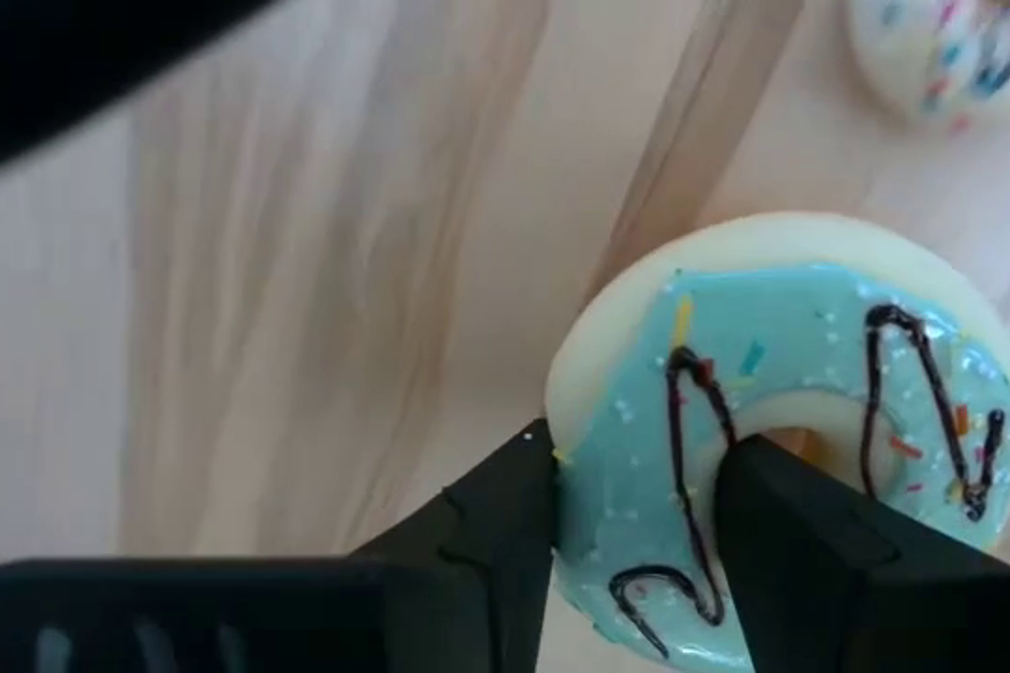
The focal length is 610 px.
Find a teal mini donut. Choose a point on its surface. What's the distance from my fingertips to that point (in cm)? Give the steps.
Where the fingertips would meet: pixel (638, 452), depth: about 11.0 cm
Teal mini donut: pixel (792, 316), depth: about 8.3 cm
Ahead = object depth - fingertip depth = 8.3 - 11.0 = -2.7 cm
Right of the fingertips: about 1.9 cm
Down from the fingertips: about -2.3 cm
Straight-line distance = sqrt(ahead^2 + right^2 + down^2) = sqrt((-2.7)^2 + 1.9^2 + (-2.3)^2) = 4.0 cm
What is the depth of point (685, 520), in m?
0.090
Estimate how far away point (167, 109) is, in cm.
9.8
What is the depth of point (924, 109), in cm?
10.2
